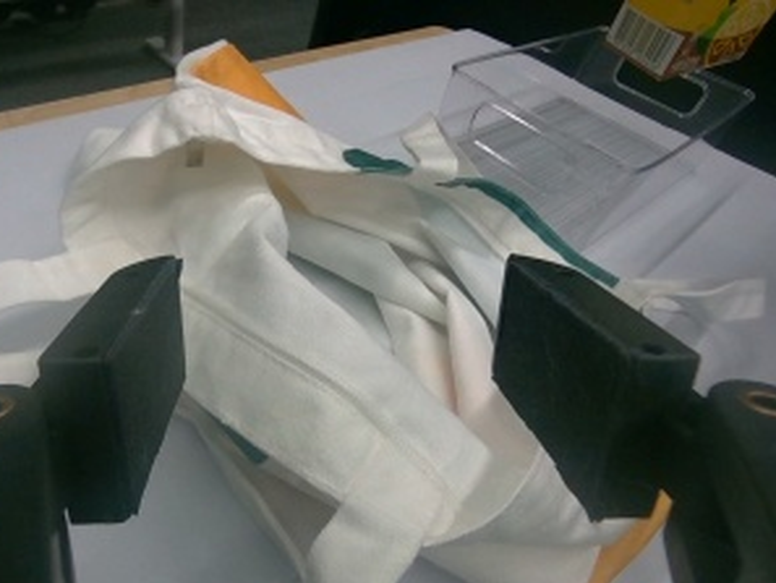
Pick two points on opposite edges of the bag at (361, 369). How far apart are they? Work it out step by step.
Physical span ~ 28.2 cm
Endpoints: (71, 185), (640, 546)
Apparent span = sqrt((640 - 71)**2 + (546 - 185)**2) = 674 px
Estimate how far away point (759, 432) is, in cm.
6.5
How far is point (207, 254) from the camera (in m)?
0.252
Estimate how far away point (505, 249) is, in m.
0.351
